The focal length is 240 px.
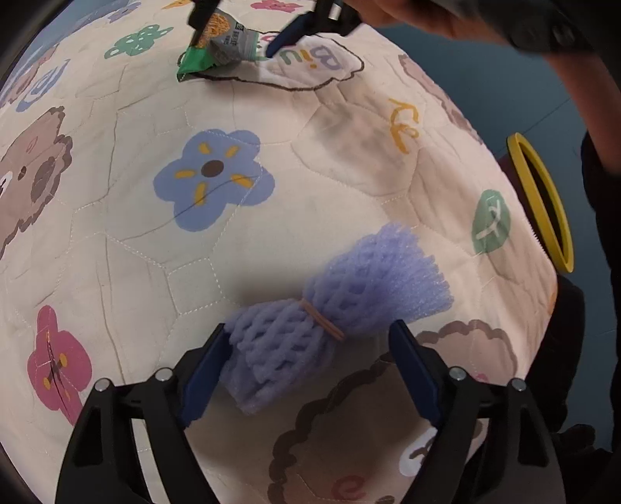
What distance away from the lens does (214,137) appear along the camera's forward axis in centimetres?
14.2

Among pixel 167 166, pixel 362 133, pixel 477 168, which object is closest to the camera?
pixel 167 166

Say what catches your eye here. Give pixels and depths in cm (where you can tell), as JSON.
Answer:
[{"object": "purple foam fruit net", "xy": [337, 310]}, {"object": "yellow-rimmed bin", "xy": [564, 248]}, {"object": "quilted cartoon bedspread", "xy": [241, 248], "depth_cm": 12.7}]

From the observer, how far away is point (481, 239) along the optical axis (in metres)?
0.173

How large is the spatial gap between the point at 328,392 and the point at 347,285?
0.199 feet

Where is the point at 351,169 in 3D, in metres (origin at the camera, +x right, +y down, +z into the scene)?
(0.029, -0.067, 0.158)

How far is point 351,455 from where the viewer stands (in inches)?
4.07

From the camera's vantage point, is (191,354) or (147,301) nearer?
(191,354)

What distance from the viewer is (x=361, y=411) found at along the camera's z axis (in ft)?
0.374

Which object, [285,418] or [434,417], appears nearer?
[434,417]

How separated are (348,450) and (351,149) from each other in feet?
0.664

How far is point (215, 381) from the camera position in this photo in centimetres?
8.7

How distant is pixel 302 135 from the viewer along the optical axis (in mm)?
158

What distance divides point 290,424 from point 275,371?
42mm

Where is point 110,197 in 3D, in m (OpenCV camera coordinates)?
(-0.133, -0.044, 0.112)

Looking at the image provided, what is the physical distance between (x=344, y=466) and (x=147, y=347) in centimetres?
12.9

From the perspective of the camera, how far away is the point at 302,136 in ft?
0.516

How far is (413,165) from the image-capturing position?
173 mm
